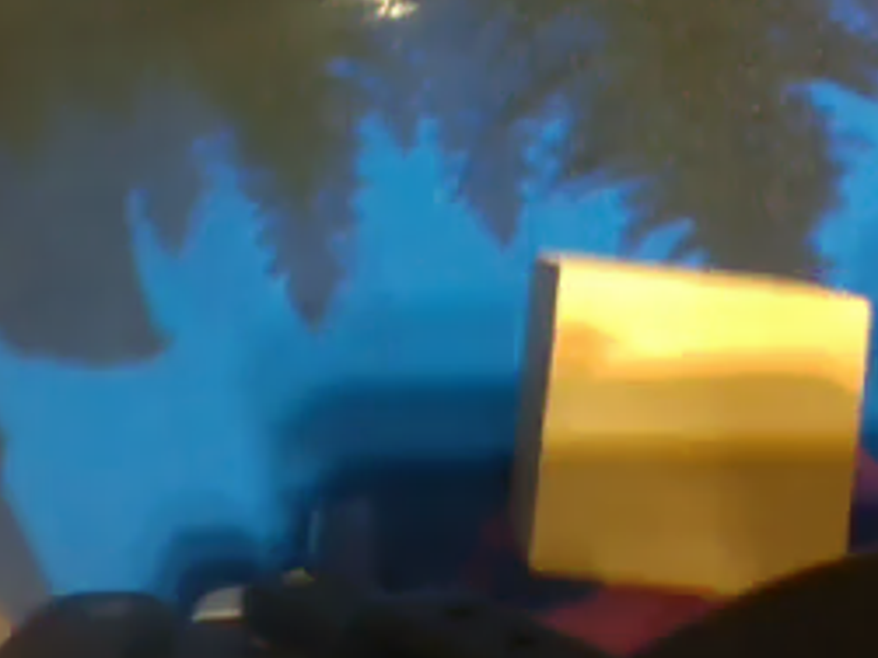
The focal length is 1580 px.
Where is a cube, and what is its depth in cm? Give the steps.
Location: (690, 369)
Opposite edges: (522, 411), (856, 448)
Size in the image = √((856 - 522)² + (448 - 411)²) = 336 px
Actual size ≈ 5.4 cm
Distance = focal length · actual size / size in the image = 1580 · 5.4 / 336 = 25.4 cm
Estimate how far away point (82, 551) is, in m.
0.301
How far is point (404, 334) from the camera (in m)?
0.303
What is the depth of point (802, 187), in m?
0.305
